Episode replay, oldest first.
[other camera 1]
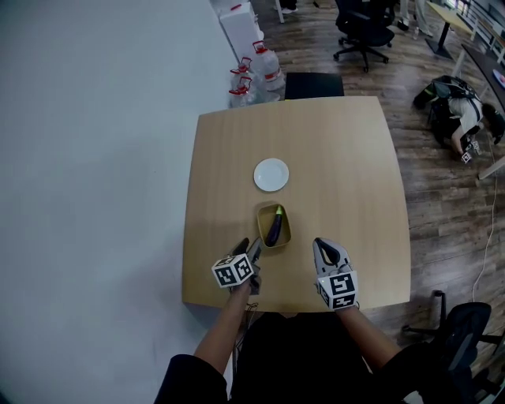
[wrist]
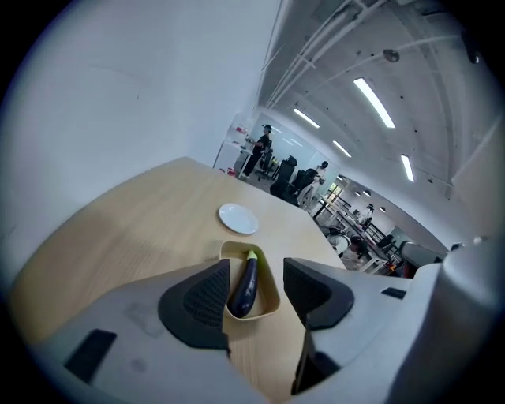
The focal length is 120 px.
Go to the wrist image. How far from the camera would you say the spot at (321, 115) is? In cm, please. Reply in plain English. That's 382 cm.
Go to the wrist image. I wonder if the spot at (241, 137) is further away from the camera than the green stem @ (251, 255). Yes
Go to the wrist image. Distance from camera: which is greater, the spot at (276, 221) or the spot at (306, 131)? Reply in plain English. The spot at (306, 131) is more distant.
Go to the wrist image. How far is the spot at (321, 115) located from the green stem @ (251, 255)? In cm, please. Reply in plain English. roughly 576 cm
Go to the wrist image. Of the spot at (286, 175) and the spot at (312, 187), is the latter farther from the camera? Yes
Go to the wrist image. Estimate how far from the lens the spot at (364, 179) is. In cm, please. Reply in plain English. 374 cm or so.
